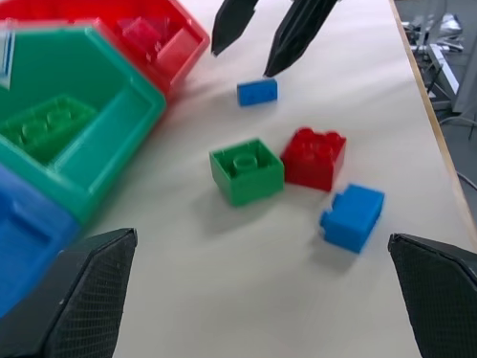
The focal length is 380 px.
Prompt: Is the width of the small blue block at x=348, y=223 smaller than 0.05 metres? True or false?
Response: true

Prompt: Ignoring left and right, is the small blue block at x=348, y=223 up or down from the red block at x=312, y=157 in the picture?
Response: down

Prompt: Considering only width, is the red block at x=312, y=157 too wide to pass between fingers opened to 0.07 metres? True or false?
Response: false

